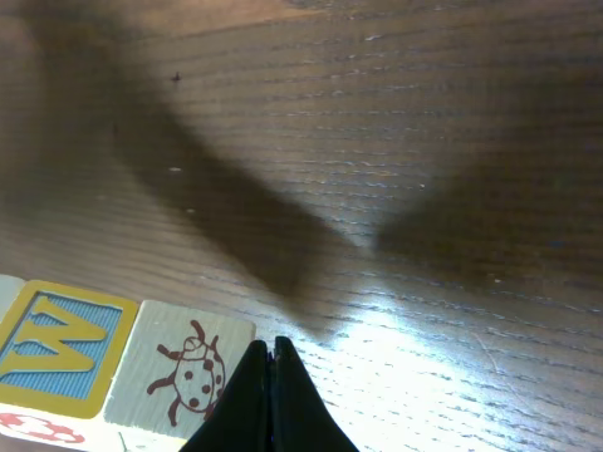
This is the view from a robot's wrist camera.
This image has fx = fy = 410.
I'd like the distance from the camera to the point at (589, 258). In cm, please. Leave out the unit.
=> 10.8
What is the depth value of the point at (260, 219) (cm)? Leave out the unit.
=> 14.4
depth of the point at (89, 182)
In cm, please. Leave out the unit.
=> 17.7
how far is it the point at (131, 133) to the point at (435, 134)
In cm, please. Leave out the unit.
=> 11.9
